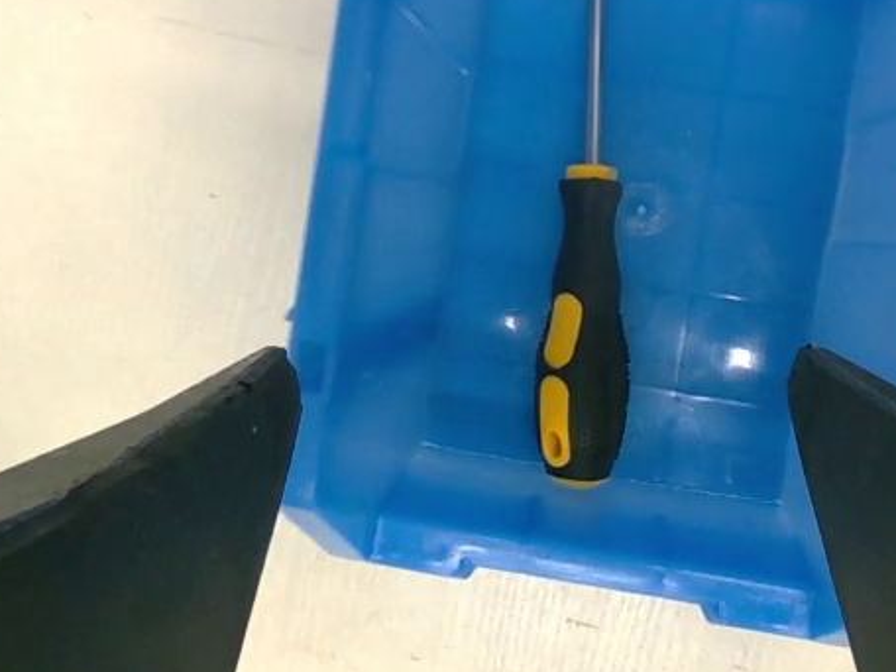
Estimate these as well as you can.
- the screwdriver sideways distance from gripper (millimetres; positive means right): +11
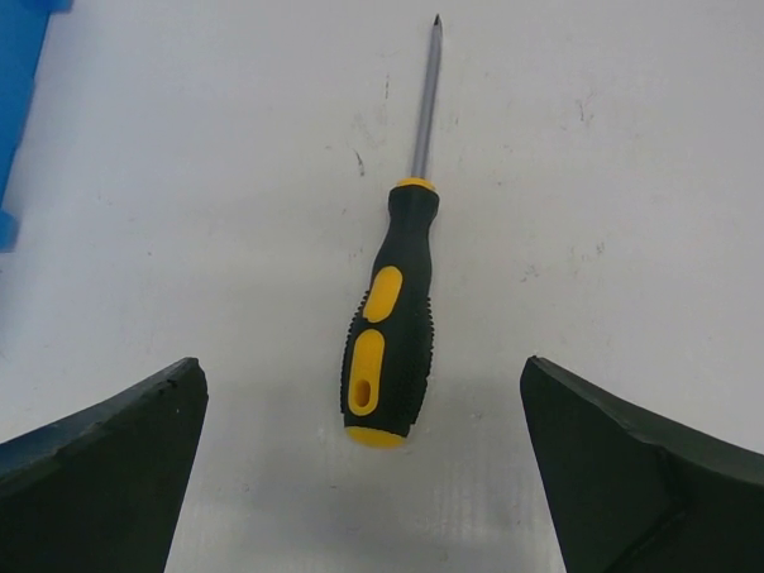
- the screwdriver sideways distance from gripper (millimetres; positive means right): +8
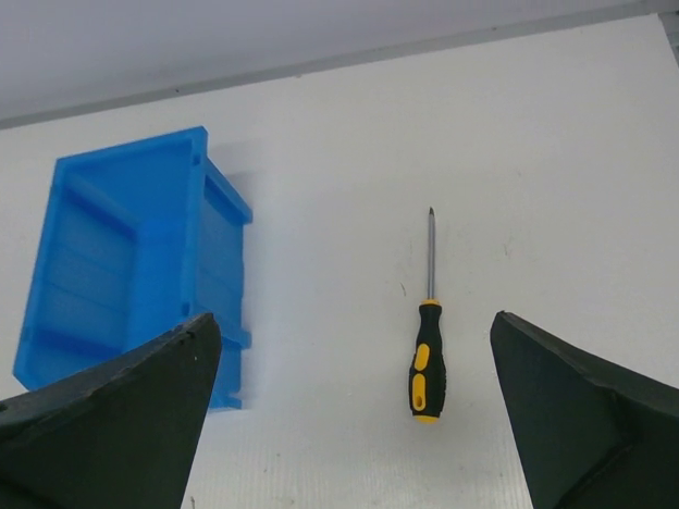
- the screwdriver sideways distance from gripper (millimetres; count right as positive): +56
